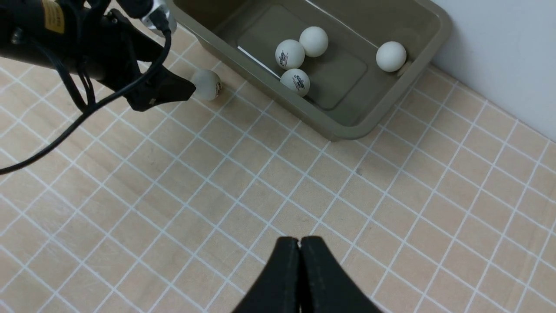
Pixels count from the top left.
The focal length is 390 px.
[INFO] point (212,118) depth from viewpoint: 20 in
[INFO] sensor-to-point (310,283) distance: 4 in
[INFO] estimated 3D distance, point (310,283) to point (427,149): 19 in
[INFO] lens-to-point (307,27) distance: 23 in
